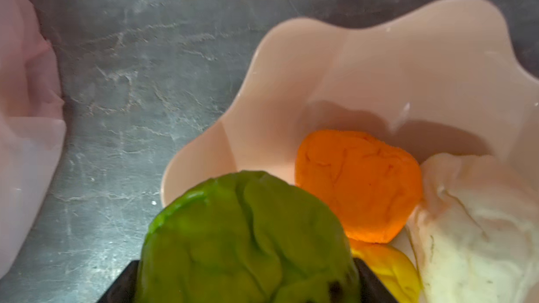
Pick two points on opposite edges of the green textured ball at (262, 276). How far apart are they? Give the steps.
Actual size ≈ 6.0 cm
Endpoints: (138, 276), (357, 276)
Apparent size = 357 - 138 = 219 px
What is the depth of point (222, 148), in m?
0.18
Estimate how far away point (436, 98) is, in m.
0.18
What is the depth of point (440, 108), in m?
0.18
